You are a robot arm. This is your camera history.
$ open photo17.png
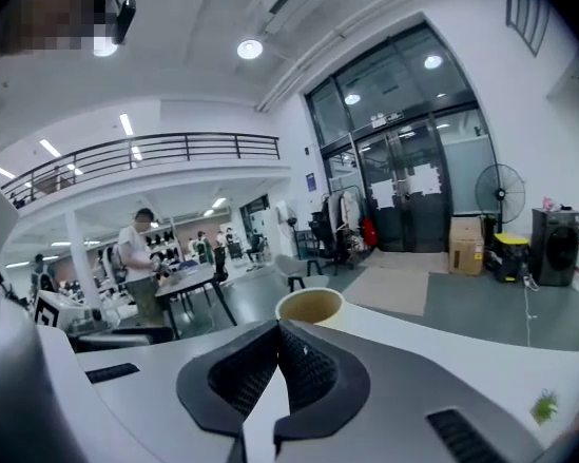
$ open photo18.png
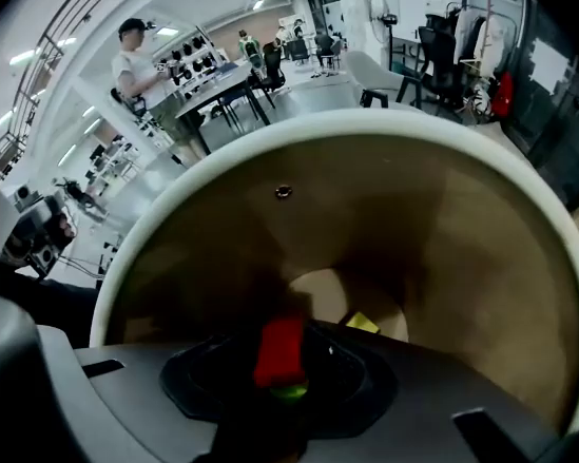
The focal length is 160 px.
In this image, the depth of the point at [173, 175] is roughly 6.6 ft.
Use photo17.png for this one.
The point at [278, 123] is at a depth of 14.6 ft.
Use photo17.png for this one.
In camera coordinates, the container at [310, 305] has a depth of 1.5 ft.
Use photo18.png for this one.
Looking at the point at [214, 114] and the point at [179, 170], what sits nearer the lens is the point at [179, 170].
